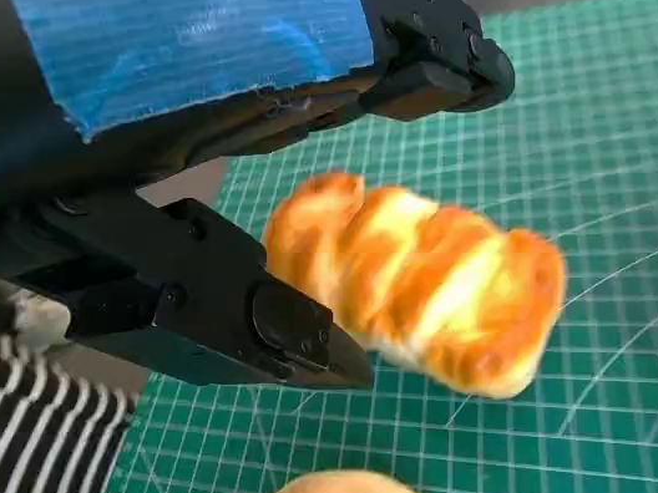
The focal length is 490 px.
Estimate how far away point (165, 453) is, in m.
0.20
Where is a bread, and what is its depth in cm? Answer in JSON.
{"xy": [452, 294], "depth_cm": 15.7}
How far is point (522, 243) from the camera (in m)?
0.17
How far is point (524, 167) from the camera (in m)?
0.22
